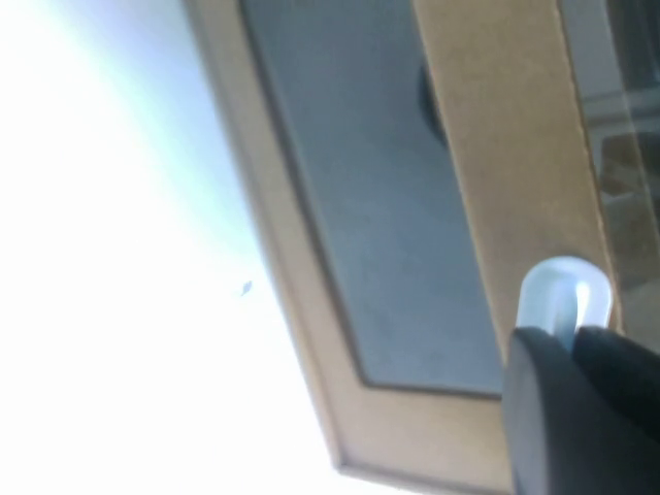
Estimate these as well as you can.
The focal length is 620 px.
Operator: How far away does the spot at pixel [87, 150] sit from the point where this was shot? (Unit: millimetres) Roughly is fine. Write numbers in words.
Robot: two hundred forty-nine millimetres
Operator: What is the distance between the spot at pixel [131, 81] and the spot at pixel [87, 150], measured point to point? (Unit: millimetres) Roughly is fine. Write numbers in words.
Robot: thirty-nine millimetres
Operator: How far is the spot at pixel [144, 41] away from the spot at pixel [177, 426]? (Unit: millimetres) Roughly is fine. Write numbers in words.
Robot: one hundred sixty-seven millimetres
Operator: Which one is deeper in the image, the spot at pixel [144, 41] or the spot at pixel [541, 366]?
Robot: the spot at pixel [144, 41]
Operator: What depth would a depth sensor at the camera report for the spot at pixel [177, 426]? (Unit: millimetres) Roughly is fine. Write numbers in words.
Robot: two hundred sixty-seven millimetres
